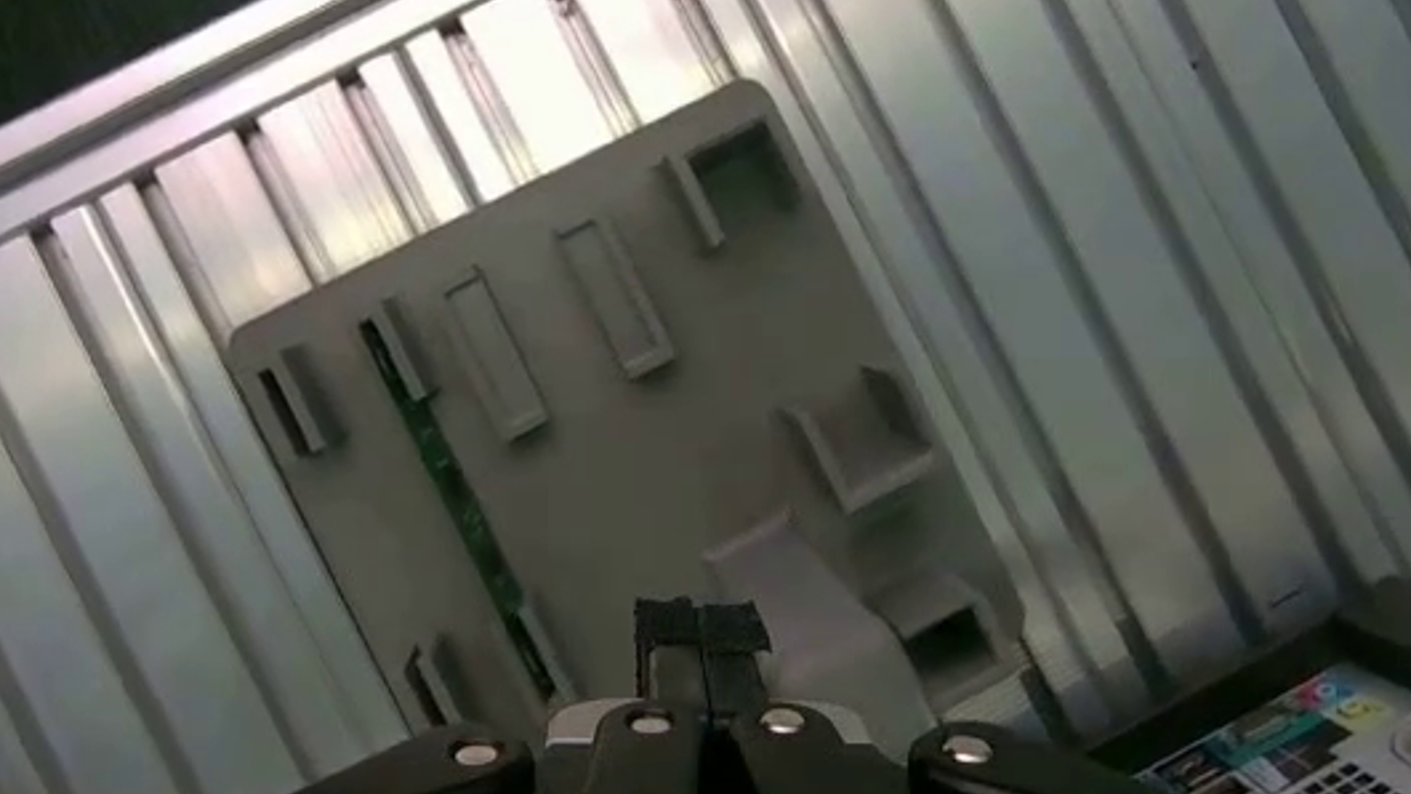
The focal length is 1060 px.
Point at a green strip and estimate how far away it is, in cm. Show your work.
Pixel: (429, 440)
Endpoints: (374, 325), (553, 691)
Size in pixels = sqrt((553 - 374)^2 + (691 - 325)^2) = 407 px
Real size: about 13.1 cm
Depth = focal length * real size / size in pixels = 1060 * 13.1 / 407 = 34.1 cm
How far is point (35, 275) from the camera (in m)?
0.364
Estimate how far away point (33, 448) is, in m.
0.362
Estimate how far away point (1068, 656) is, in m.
0.371
